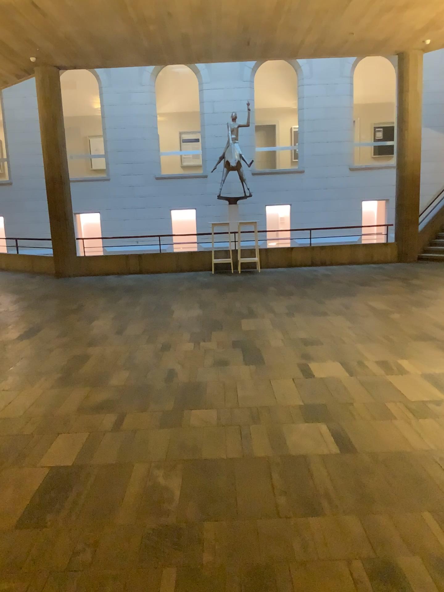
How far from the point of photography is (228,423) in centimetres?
353

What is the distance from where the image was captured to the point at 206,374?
456cm

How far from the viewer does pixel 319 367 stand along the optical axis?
458 centimetres

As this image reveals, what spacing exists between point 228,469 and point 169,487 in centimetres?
38

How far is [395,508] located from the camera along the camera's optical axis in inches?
97.4

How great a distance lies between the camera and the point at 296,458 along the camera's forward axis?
3004 millimetres

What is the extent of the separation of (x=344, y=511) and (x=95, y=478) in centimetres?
141

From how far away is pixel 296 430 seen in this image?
3365mm

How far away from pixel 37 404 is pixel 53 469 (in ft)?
3.58

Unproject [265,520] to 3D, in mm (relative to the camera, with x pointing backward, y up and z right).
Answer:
(-2426, -1140, 222)

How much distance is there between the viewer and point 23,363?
494 centimetres

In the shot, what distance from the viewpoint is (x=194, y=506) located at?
8.39 ft

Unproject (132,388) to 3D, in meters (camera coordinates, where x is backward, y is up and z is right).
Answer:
(-4.25, -0.86, -0.77)

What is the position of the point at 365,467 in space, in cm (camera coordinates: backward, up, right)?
(-287, -104, 84)

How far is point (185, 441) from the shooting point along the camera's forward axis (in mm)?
3266

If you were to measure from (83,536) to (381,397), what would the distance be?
8.04 feet
